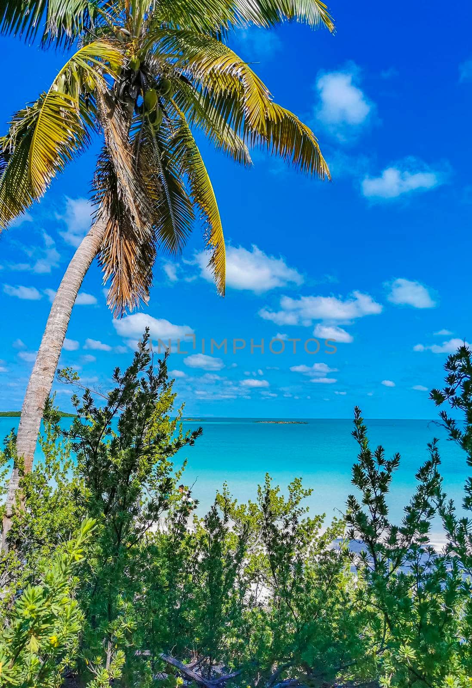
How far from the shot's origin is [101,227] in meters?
5.48

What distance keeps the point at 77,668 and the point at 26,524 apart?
199cm

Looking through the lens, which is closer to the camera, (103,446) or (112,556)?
(112,556)

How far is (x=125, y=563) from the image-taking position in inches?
95.0

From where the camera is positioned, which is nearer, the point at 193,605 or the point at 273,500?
the point at 193,605

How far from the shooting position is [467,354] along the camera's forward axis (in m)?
1.86

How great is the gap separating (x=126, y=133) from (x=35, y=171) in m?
1.58

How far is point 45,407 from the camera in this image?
13.1 feet

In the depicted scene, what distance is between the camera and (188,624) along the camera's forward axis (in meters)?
2.87

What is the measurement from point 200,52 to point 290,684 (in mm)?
6678

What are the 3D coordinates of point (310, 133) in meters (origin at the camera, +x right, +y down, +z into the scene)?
(1.15, -3.27, 5.97)

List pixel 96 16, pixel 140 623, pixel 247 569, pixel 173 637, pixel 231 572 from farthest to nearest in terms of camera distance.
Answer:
pixel 96 16
pixel 247 569
pixel 231 572
pixel 173 637
pixel 140 623

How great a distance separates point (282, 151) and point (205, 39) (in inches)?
72.6

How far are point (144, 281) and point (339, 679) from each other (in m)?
5.93

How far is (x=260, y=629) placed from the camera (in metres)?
2.83

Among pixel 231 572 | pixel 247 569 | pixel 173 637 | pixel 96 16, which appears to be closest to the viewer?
pixel 173 637

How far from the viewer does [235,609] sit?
10.1 feet

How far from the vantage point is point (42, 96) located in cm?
456

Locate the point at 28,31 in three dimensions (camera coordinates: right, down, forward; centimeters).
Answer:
(-295, -445, 547)

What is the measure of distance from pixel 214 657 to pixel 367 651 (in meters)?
1.20

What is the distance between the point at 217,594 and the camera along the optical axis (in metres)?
3.16

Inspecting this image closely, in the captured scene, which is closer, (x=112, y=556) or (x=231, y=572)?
(x=112, y=556)

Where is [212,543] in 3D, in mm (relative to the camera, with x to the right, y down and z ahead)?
(-216, 1857, 3576)
